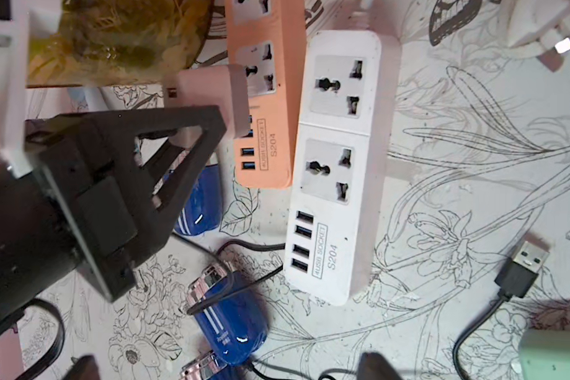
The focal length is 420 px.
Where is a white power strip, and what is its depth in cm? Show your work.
Location: (351, 59)
Endpoints: (321, 298), (357, 29)
Span in pixels = √((357 − 321)² + (298 − 29)²) = 271 px
Real span ≈ 15.8 cm
Distance from the camera = focal length × real span / span in pixels = 420 × 15.8 / 271 = 24.5 cm
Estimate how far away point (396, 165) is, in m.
0.263
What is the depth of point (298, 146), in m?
0.275
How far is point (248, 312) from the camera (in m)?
0.328
